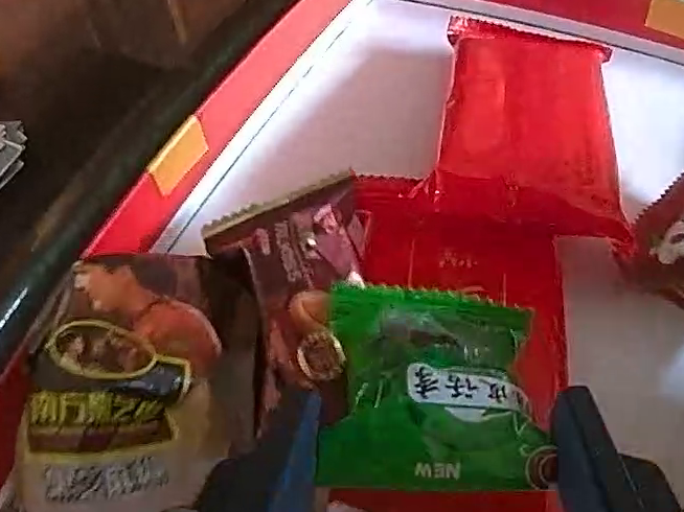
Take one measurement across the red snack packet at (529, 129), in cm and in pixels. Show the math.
Real span ≈ 5.1 cm
Edge pixels: (443, 115), (613, 144)
Span in the image = √((613 - 443)² + (144 - 115)²) = 172 px
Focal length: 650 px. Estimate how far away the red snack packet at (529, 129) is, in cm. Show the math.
Distance = focal length × real span / span in the image = 650 × 5.1 / 172 = 19.3 cm
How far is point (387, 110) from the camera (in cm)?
22.4
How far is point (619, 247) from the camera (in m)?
0.163
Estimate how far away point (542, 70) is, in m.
0.210
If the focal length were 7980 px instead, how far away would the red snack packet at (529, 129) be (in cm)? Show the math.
Distance = focal length × real span / span in the image = 7980 × 5.1 / 172 = 236.6 cm
